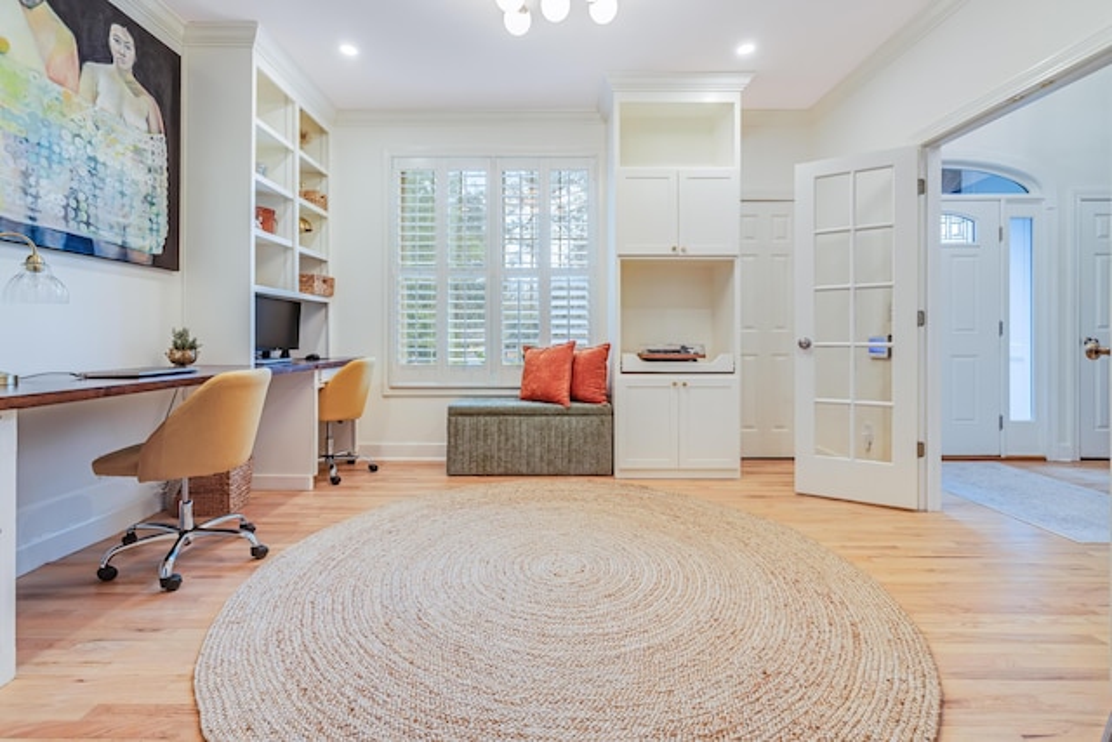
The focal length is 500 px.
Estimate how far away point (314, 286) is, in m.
3.801
